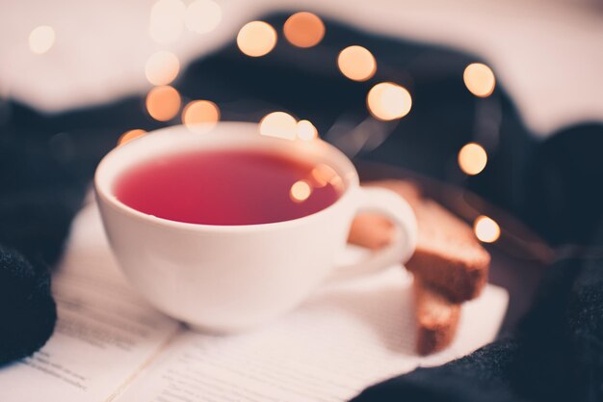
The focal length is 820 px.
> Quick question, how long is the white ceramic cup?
Maybe 11.4 cm.
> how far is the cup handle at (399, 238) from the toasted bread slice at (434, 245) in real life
Approximately 2.5 cm.
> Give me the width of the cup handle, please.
I'd say 2.7 cm.
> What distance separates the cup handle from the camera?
I'd estimate 33.0 cm.
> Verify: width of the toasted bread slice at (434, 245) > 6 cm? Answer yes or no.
No
